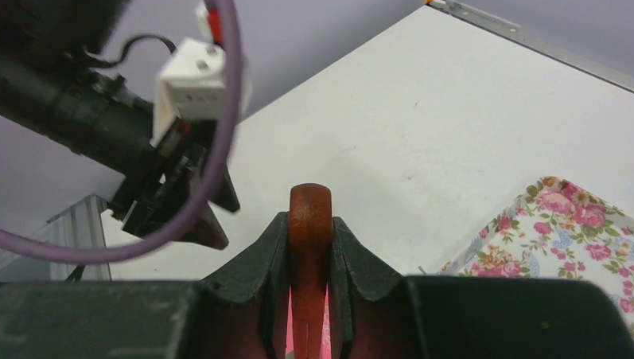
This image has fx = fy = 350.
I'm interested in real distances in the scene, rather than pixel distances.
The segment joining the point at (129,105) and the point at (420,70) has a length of 45.8 centimetres.
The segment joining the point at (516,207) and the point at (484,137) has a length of 11.4 centimetres.
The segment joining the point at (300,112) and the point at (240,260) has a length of 50.6 centimetres.
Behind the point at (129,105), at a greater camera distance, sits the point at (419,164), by 22.3 centimetres.
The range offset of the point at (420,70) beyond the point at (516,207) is 18.2 centimetres.
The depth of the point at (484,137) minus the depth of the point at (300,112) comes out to -12.8 centimetres.
